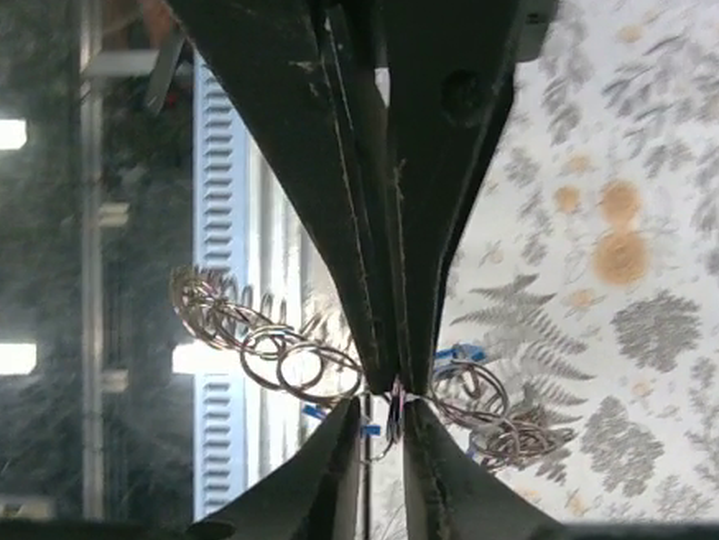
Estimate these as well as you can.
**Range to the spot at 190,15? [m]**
Relative to the camera, the spot at 190,15 sits at a depth of 0.089 meters.

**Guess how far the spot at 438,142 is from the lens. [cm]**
In camera coordinates, the spot at 438,142 has a depth of 10.5 centimeters.

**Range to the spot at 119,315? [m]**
Seen from the camera, the spot at 119,315 lies at a depth of 0.499 meters.

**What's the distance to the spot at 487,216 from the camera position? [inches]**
The spot at 487,216 sits 18.7 inches from the camera.

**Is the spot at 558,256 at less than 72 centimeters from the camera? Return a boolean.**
true

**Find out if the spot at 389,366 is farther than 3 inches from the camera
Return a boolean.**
true

